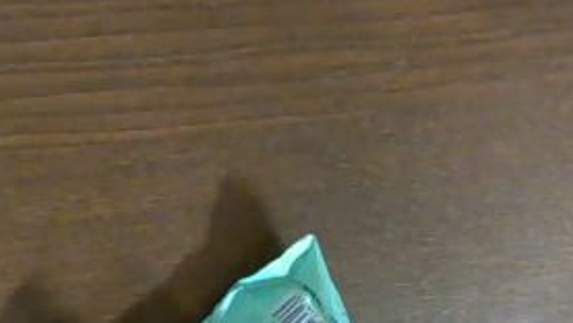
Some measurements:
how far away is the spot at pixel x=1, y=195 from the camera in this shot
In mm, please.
Approximately 217 millimeters.
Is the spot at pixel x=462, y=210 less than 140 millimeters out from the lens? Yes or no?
no
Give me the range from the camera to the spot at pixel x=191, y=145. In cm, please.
It's 23.3 centimeters away.
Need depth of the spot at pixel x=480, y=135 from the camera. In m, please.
Depth: 0.260 meters.
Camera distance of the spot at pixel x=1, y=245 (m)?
Approximately 0.218 meters.
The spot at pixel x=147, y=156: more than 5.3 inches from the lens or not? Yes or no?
yes
